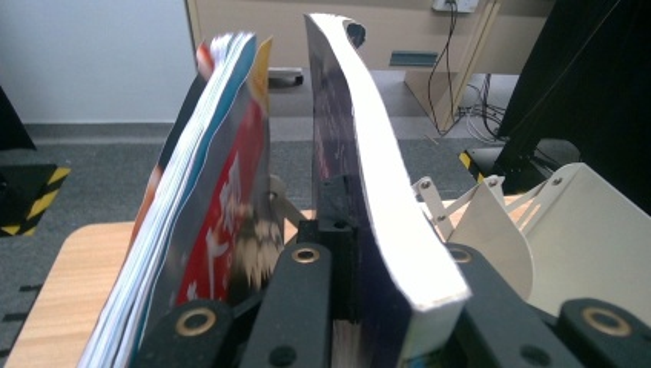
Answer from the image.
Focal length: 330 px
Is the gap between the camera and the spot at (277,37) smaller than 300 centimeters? yep
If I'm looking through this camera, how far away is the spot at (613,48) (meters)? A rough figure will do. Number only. 1.18
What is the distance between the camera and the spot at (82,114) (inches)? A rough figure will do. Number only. 55
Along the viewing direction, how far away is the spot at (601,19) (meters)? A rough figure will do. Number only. 1.11
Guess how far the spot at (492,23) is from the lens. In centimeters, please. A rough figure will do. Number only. 140
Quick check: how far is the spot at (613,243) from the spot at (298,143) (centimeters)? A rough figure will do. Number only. 137
